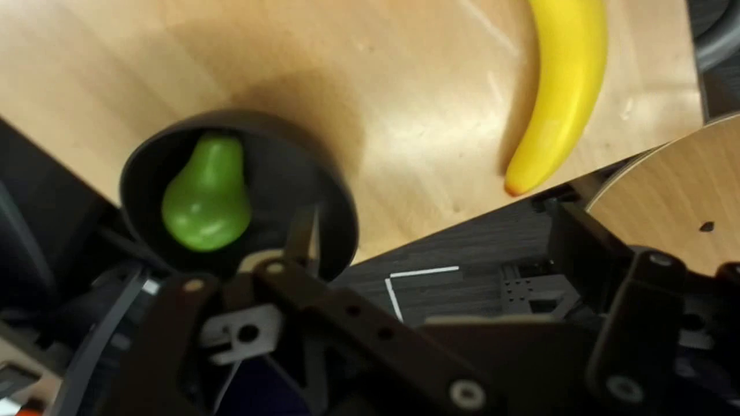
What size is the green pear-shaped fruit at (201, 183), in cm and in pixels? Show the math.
Actual size ≈ 8.1 cm
Opposite edges: (196, 144), (211, 250)
Size in pixels = √((211 - 196)² + (250 - 144)²) = 107 px
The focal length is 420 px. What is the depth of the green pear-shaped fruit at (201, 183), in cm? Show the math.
Distance from the camera = focal length × actual size / size in pixels = 420 × 8.1 / 107 = 31.8 cm
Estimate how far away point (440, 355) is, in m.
0.075
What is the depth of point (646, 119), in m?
0.298
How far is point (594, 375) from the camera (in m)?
0.071
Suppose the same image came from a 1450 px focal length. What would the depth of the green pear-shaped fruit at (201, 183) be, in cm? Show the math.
Distance from the camera = focal length × actual size / size in pixels = 1450 × 8.1 / 107 = 109.8 cm
